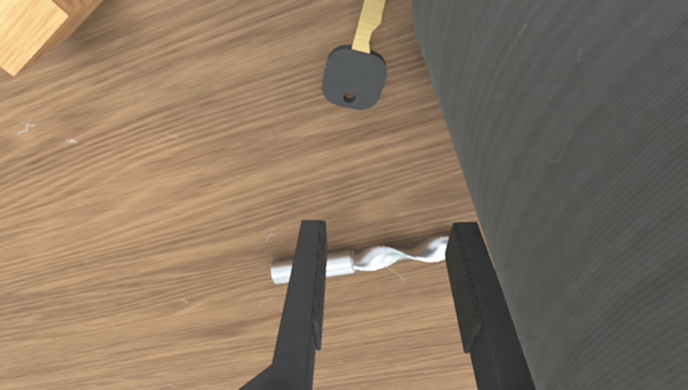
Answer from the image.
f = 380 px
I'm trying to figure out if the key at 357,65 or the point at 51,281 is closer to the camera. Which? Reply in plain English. Looks like the key at 357,65.
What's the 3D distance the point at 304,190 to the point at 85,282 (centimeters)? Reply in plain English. Somewhere around 13.4cm.
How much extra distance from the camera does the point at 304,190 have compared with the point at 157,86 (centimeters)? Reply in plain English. Around 3.0cm deeper.
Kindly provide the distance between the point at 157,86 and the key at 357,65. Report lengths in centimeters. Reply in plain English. roughly 6.4cm
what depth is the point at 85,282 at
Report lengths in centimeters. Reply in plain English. Around 19.6cm.
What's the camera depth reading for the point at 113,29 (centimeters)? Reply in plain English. Close to 10.9cm.
